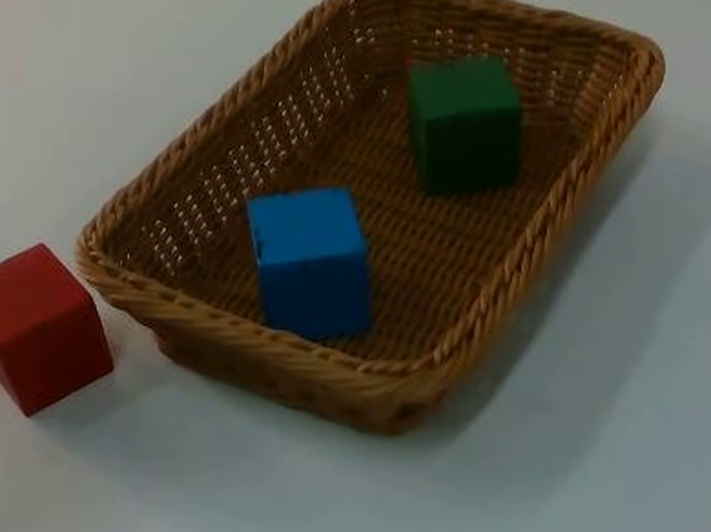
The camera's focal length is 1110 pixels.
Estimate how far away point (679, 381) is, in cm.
51.6
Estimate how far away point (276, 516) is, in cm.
47.6
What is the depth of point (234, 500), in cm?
48.3
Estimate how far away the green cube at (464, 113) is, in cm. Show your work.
Physical size ≈ 6.6 cm
Edge pixels: (458, 61), (474, 190)
Apparent size = √((474 − 458)² + (190 − 61)²) = 130 px
Depth = focal length × physical size / apparent size = 1110 × 6.6 / 130 = 56.4 cm
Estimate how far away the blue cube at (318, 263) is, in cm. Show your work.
Physical size ≈ 4.8 cm
Edge pixels: (258, 272), (364, 257)
Apparent size = √((364 − 258)² + (272 − 257)²) = 107 px
Depth = focal length × physical size / apparent size = 1110 × 4.8 / 107 = 49.8 cm
